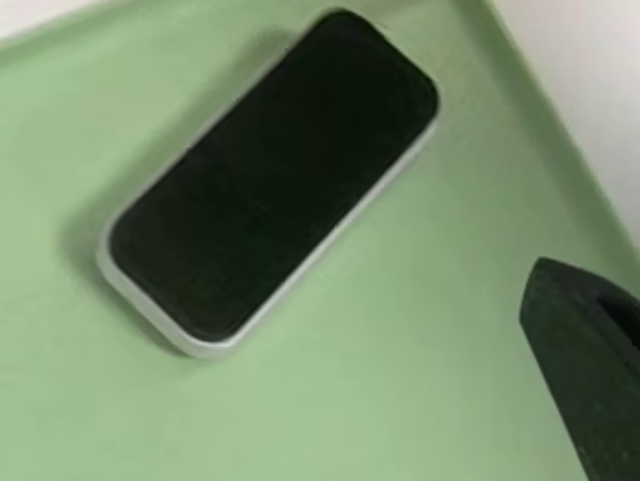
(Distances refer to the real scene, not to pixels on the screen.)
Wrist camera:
Prompt: Tell me the distance between the spot at pixel x=41, y=447 and the spot at pixel x=227, y=3.
Response: 18.4 centimetres.

Prompt: Checking: how far is the spot at pixel x=206, y=289 from my camera right now?
Response: 32.7 centimetres.

Prompt: So how far away from us is the spot at pixel x=41, y=447 in this picture?
Response: 32.2 centimetres.

Prompt: does the spot at pixel x=248, y=280 sit closer to the lens than the spot at pixel x=227, y=3 does
Answer yes or no.
Response: Yes.

Prompt: please estimate depth for the spot at pixel x=560, y=244
Response: 40.6 centimetres.

Prompt: What is the Euclidean distance between the spot at pixel x=560, y=244 and the spot at pixel x=206, y=289?
Response: 14.8 centimetres.

Prompt: How far is the spot at pixel x=237, y=185 located from the spot at pixel x=383, y=365?
Response: 8.5 centimetres.

